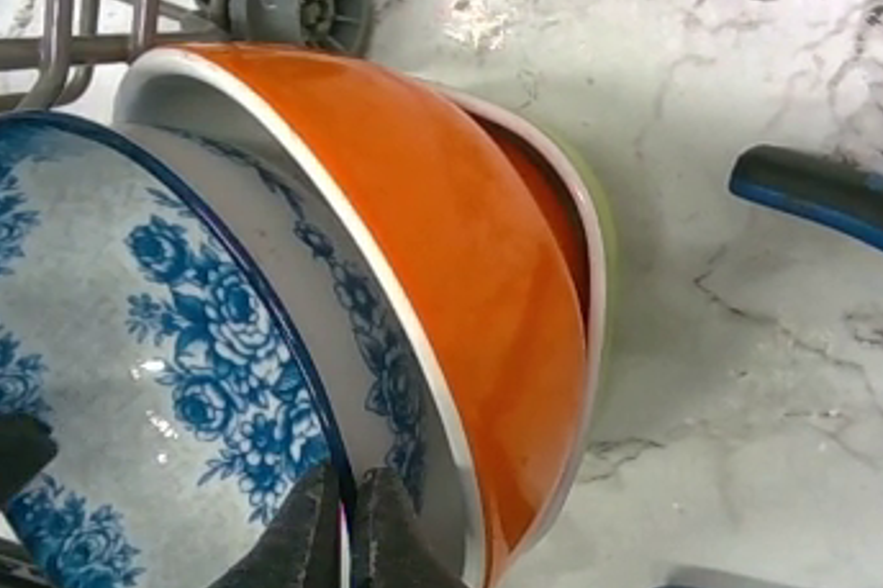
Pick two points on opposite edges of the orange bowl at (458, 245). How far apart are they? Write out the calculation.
Physical size ~ 8.9 cm
Edge pixels: (244, 46), (564, 470)
Size in pixels = sqrt((564 - 244)**2 + (470 - 46)**2) = 531 px
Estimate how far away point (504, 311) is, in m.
0.157
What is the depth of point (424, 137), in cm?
16.1
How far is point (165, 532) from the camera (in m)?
0.221
